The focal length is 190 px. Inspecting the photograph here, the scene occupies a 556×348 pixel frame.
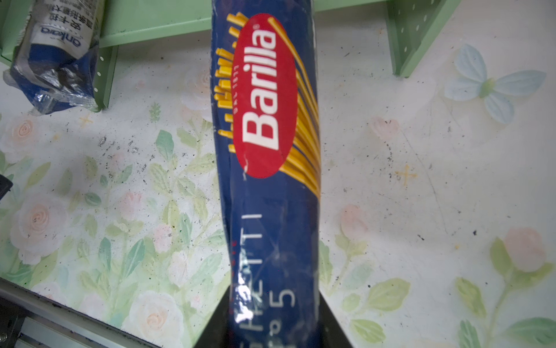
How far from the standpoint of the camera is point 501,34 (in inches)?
10.63

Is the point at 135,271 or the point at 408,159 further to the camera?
the point at 135,271

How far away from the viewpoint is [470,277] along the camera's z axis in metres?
0.23

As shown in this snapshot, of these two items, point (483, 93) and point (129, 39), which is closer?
point (129, 39)

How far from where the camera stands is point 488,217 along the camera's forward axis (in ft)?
0.76

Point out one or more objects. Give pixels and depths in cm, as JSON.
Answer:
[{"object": "shelf", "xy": [157, 26], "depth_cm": 19.8}, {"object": "Barilla box", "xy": [264, 120], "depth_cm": 7.0}]

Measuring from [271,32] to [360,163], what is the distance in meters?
0.23

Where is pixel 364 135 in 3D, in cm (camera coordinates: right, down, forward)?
(12.9, -6.4, 27.2)

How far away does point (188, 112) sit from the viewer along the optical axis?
325mm

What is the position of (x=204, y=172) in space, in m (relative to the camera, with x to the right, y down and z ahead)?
(-0.105, -0.017, 0.300)

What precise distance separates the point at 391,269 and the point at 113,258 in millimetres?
394

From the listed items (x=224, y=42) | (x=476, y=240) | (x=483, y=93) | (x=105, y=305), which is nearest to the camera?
(x=224, y=42)

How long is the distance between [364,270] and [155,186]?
1.058ft

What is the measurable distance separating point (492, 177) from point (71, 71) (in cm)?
46.3

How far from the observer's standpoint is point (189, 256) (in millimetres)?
280

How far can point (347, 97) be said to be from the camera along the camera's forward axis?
0.29 meters

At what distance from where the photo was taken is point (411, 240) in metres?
0.24

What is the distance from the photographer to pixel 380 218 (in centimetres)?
25.0
